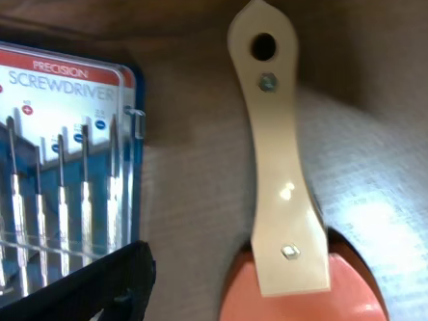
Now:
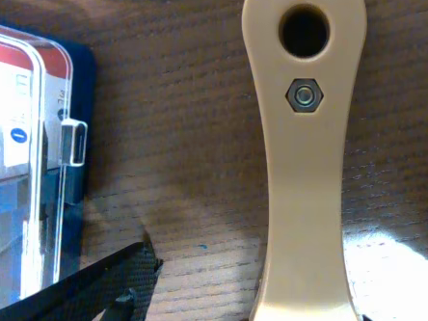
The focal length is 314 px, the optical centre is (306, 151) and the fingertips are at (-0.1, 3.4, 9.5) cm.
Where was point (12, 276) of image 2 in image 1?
[102, 215]
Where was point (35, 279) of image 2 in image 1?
[116, 216]
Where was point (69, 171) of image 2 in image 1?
[136, 142]
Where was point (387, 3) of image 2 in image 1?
[310, 26]
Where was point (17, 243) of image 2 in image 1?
[105, 192]
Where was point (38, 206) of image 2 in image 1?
[116, 168]
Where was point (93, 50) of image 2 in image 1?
[144, 69]
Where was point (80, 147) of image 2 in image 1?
[142, 127]
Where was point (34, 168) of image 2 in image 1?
[113, 144]
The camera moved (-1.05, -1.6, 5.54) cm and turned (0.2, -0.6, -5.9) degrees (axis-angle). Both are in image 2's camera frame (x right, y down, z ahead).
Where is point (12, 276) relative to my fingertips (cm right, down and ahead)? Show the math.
Match in image 1: (102, 215)
Lens distortion: small
Without the rotation = (102, 215) rotated by (-0.2, 0.6, 5.9) degrees = (101, 195)
Disparity in x = 101 − 12 = 89 px
Pixels from centre = 101 − 306 = -205 px
Depth = (focal length × move right − pixels from centre × move ahead) ÷ disparity = (314 × (-1.05) − (-205) × 5.54) ÷ 89 = (-329.7 − (-1135.7)) ÷ 89 = 806 ÷ 89 = 9.1 cm
Right of the camera = (x − centre x) × depth ÷ focal length = (12 − 306) × 9.1 ÷ 314 = -8.5 cm
Down from the camera = (y − centre y) × depth ÷ focal length = (276 − 151) × 9.1 ÷ 314 = 3.6 cm
From the fingertips = (right, down, depth) − fingertips = (-8.5, 3.6, 9.1) − (-0.1, 3.4, 9.5) = (-8.4, 0.2, -0.4) cm
Would the fingertips close on that exact spot? no
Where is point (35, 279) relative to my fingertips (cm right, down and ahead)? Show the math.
Match in image 1: (116, 216)
Lens distortion: small
Without the rotation = (116, 216) rotated by (-0.2, 0.6, 5.9) degrees = (115, 197)
Disparity in y = 197 − 279 = -82 px
Pixels from centre = 197 − 151 = 46 px
Depth = (focal length × move down − pixels from centre × move ahead) ÷ disparity = (314 × (-1.6) − 46 × 5.54) ÷ (-82) = (-502.4 − 254.84) ÷ (-82) = -757.24 ÷ (-82) = 9.2 cm
Right of the camera = (x − centre x) × depth ÷ focal length = (35 − 306) × 9.2 ÷ 314 = -7.9 cm
Down from the camera = (y − centre y) × depth ÷ focal length = (279 − 151) × 9.2 ÷ 314 = 3.8 cm
From the fingertips = (right, down, depth) − fingertips = (-7.9, 3.8, 9.2) − (-0.1, 3.4, 9.5) = (-7.8, 0.4, -0.3) cm
Would the fingertips close on that exact spot? no
